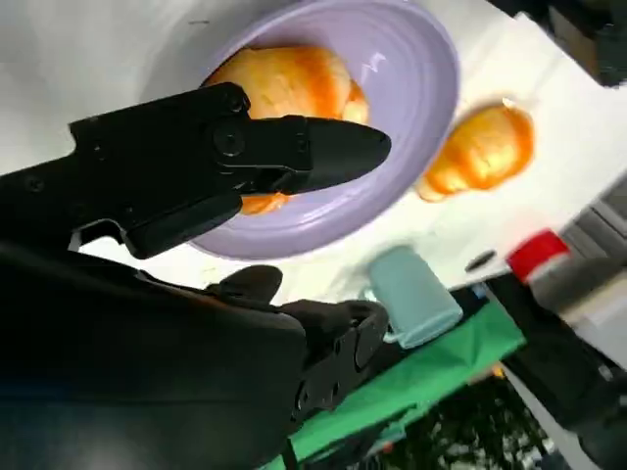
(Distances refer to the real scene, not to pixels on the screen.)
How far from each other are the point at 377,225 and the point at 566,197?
35.8 cm

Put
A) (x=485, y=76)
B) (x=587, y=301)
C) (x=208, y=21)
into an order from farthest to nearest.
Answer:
(x=587, y=301) > (x=485, y=76) > (x=208, y=21)

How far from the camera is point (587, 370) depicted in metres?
1.216

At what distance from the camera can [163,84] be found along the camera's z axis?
7.09 inches

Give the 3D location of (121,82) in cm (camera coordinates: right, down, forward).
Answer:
(-8.6, -7.1, 17.2)

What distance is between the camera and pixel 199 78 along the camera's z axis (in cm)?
16.6

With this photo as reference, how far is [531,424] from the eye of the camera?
13.651ft

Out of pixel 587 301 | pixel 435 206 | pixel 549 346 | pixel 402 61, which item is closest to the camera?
pixel 402 61

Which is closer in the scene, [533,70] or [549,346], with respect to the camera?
[533,70]

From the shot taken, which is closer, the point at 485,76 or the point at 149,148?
the point at 149,148

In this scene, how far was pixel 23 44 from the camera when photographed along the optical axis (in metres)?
0.146

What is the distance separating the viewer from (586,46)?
0.510 ft

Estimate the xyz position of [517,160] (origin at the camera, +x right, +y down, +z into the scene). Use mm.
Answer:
(168, -65, 314)

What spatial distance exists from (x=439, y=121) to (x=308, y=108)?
0.411ft

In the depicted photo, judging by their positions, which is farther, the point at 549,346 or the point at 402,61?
the point at 549,346

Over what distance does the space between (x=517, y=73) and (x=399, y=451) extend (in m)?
4.740

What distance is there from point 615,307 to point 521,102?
207.1cm

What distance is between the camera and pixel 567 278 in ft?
6.147

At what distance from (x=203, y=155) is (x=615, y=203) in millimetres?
2386

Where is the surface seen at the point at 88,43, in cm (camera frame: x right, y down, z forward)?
(-9.2, -8.0, 15.5)

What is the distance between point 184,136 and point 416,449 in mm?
4921

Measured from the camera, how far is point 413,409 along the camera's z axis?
1.104 m

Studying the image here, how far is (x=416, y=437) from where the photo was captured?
427.0cm
